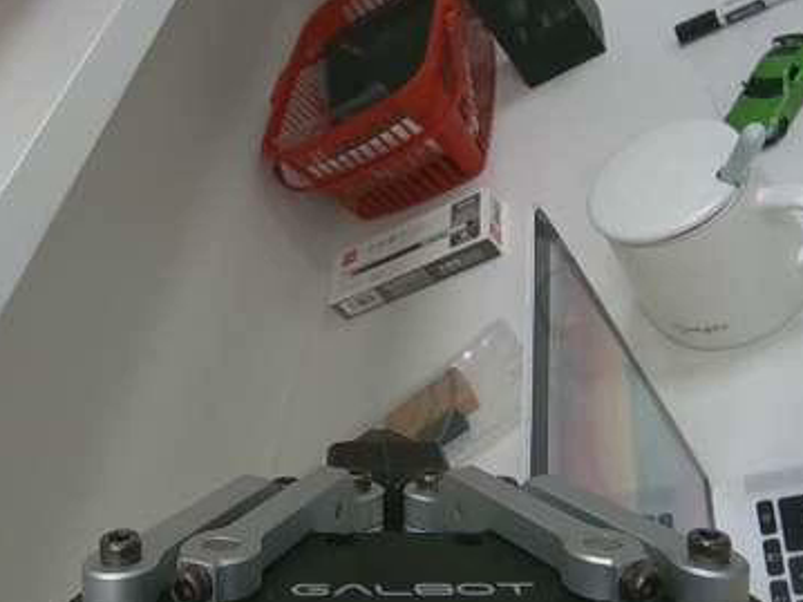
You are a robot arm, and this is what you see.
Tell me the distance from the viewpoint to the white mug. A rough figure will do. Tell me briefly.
44 cm.
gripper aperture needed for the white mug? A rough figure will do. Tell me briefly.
That'd be about 12 cm.
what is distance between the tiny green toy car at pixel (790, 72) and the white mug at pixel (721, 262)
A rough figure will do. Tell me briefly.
19 cm or so.
